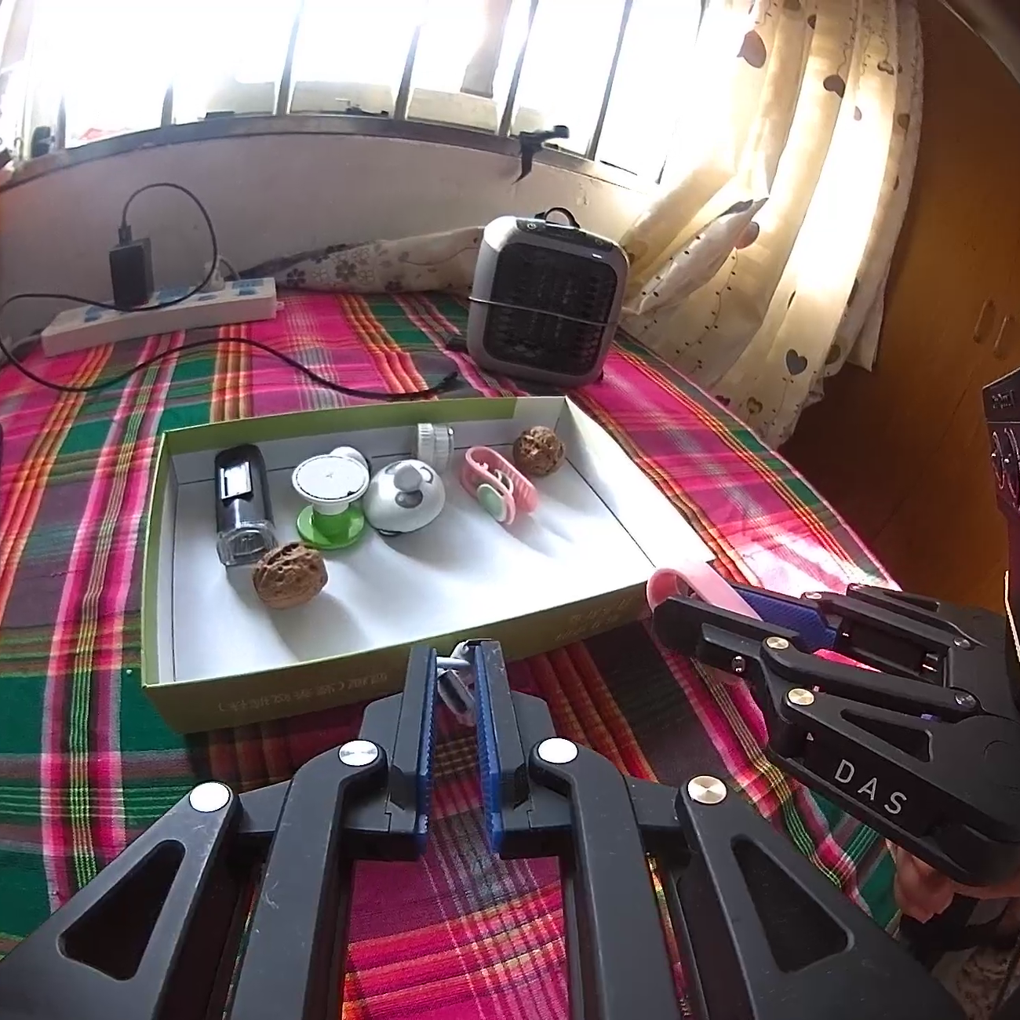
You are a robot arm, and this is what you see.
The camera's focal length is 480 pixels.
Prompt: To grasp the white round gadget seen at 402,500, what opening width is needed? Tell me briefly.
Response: That'd be about 3.9 cm.

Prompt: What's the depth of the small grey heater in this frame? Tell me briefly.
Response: It's 33.1 cm away.

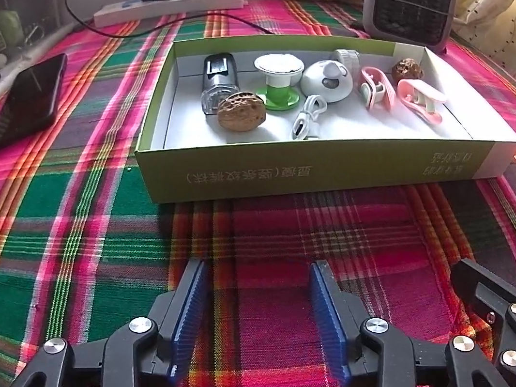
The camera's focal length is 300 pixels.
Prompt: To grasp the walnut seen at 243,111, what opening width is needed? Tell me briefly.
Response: That'd be about 2.8 cm.

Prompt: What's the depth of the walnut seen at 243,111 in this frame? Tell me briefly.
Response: It's 16.8 cm away.

